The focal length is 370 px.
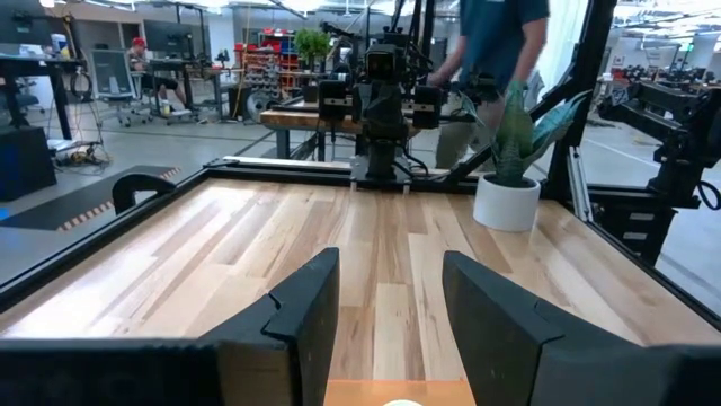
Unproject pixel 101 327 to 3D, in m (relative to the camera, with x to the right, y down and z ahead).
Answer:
(-0.249, 0.115, 0.344)

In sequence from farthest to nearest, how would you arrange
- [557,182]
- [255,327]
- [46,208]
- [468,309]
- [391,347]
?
1. [46,208]
2. [557,182]
3. [391,347]
4. [468,309]
5. [255,327]

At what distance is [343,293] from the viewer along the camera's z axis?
41.7 centimetres

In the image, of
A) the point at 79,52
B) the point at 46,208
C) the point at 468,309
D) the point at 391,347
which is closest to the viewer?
the point at 468,309

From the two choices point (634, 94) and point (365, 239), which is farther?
point (634, 94)

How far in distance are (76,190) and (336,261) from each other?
4.098 meters

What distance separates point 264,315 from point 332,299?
3.2 centimetres

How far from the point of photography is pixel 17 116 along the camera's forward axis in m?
3.464

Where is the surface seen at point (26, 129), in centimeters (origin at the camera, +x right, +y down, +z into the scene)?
(-288.6, -66.3, 309.5)

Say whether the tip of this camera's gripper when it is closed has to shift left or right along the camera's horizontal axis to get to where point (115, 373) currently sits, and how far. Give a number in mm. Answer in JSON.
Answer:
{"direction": "left", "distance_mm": 34}

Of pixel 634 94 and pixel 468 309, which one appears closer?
pixel 468 309

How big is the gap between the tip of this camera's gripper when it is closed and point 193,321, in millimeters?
321

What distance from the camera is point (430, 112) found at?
1.837ft

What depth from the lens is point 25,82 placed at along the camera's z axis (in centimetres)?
376.2

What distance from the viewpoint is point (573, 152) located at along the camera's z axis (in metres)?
0.698

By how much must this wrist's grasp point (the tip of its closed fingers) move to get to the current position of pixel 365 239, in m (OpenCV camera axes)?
(-0.007, 0.031, 0.441)

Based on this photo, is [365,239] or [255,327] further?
[365,239]

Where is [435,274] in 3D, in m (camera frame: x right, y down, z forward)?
(0.092, 0.087, 0.466)

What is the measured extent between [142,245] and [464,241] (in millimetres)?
466

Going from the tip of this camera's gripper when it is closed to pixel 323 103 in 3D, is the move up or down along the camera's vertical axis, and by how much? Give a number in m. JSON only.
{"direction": "up", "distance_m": 0.186}

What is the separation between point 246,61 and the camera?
435.7 cm

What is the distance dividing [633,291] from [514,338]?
0.491 metres

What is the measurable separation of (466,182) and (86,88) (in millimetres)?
5237

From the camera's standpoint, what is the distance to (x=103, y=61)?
4.459m

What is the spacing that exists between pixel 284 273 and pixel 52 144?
4.680m

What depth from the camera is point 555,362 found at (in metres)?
0.055

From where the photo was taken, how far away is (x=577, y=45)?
63.6 cm
